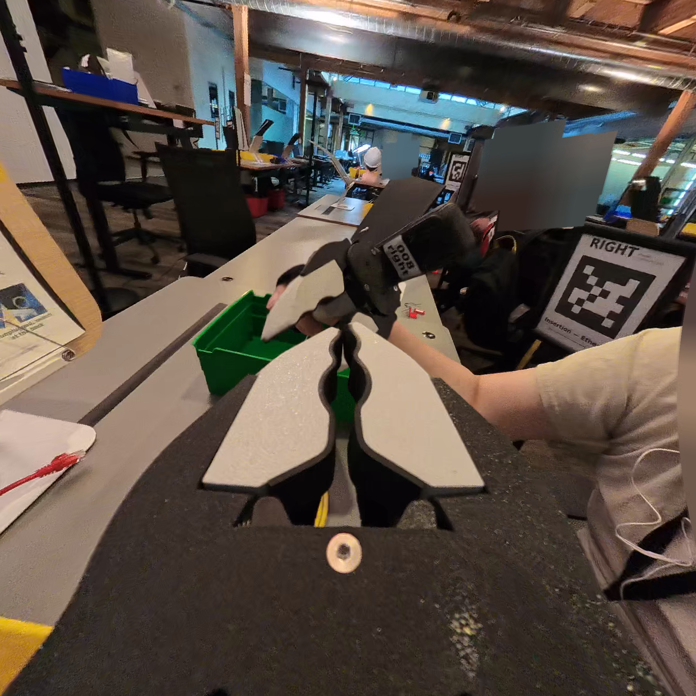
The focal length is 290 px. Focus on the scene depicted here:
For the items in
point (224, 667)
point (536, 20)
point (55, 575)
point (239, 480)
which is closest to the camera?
point (224, 667)

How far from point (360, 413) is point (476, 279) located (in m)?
1.446

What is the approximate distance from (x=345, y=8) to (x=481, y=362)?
5.499 meters

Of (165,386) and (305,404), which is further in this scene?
(165,386)

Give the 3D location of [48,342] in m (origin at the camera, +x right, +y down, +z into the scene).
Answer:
(-0.299, -0.006, 0.291)

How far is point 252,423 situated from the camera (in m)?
0.078

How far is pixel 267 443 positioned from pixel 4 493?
16.25 inches

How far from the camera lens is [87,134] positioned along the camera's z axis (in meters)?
2.017

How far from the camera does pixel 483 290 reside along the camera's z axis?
133.3 centimetres

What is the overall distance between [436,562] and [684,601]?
1.431ft

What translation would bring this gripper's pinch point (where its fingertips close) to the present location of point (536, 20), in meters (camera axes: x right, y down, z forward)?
(2.616, -4.535, 3.903)

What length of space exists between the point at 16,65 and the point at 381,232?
168.2 cm

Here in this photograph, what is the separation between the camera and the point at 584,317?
0.719 meters

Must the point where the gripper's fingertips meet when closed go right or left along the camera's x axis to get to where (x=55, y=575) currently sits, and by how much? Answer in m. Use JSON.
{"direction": "left", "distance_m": 0.261}

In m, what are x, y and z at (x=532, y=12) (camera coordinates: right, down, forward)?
(2.562, -4.664, 4.059)

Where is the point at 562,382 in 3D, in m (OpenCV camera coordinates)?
(0.269, 0.044, 0.367)

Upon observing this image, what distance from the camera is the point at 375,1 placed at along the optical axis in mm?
4092

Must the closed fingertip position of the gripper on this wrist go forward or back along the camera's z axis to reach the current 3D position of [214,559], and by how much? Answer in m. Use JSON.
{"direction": "back", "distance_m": 0.096}

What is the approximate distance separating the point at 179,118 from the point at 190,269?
1.701 m

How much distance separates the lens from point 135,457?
36.6 centimetres

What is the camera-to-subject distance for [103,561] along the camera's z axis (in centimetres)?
5.1

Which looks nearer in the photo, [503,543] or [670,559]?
[503,543]

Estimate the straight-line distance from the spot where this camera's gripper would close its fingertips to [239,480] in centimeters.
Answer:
9.1

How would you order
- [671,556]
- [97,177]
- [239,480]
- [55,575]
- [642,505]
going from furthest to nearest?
[97,177] > [642,505] > [671,556] > [55,575] > [239,480]

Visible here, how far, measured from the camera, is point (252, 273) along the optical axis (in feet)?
3.283

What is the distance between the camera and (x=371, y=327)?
0.255 metres

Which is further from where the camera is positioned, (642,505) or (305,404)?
(642,505)
